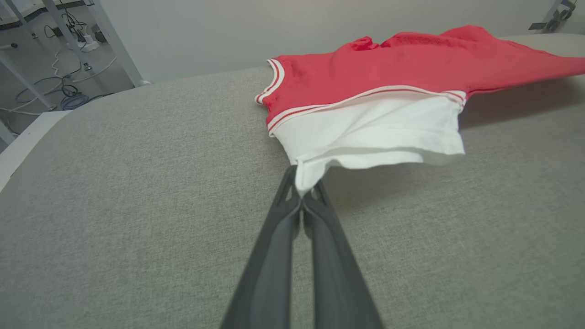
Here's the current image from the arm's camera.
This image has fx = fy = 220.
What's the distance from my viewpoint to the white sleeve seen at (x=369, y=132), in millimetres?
128 millimetres
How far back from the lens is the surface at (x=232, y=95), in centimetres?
28.8 centimetres
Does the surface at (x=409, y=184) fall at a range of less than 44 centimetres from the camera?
Yes
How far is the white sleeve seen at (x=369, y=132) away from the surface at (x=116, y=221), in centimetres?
21.0 centimetres
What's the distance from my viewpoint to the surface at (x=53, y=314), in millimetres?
140 millimetres
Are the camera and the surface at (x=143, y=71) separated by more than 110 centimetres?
No
